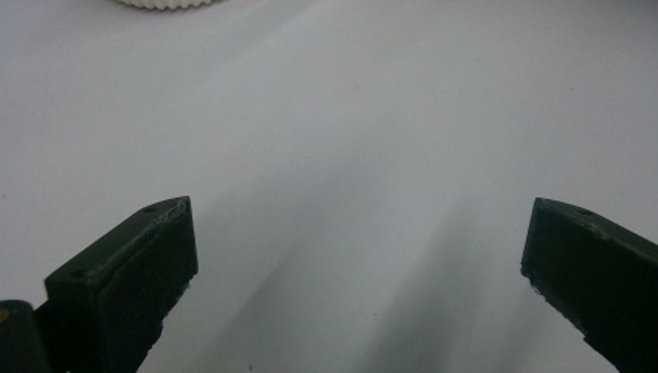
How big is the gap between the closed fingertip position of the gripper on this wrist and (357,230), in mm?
24

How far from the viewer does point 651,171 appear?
0.15 metres

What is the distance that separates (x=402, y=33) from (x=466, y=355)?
0.17 metres

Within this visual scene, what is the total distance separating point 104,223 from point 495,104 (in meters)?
0.19

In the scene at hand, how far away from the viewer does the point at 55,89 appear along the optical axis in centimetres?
17.2

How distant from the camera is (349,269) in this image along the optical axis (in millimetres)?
127

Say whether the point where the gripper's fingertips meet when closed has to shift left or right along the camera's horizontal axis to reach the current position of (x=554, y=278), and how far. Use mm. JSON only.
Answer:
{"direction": "right", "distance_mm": 45}

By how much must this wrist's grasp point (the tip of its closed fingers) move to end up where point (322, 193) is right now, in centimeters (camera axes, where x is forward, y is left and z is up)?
(3.0, 1.3, 0.5)

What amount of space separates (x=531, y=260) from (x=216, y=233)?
107 mm

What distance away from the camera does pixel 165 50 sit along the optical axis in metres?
0.19

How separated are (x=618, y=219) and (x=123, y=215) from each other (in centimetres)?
20.5

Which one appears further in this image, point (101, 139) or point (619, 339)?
point (101, 139)

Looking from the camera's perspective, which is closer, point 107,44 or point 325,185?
point 325,185

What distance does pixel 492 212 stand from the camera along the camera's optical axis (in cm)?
14.1

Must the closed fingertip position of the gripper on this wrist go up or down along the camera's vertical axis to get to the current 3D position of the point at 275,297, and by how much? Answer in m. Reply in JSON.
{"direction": "down", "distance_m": 0.032}

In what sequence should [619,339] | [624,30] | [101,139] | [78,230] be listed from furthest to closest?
[624,30], [101,139], [78,230], [619,339]

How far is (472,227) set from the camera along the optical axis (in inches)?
5.40

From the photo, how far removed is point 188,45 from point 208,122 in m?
0.06

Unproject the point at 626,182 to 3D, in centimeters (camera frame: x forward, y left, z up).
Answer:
(15.1, -13.4, 0.2)

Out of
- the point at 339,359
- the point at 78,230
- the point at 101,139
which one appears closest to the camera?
the point at 339,359

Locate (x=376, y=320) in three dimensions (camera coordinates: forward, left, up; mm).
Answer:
(118, -16, -47)

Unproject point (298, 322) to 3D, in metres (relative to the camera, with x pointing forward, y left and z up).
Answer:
(0.117, 0.011, -0.047)

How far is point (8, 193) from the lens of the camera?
14.0 centimetres

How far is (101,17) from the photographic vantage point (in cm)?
20.4

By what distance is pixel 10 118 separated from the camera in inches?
6.34

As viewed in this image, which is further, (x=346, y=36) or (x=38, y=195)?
(x=346, y=36)

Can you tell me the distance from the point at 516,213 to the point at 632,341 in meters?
0.08
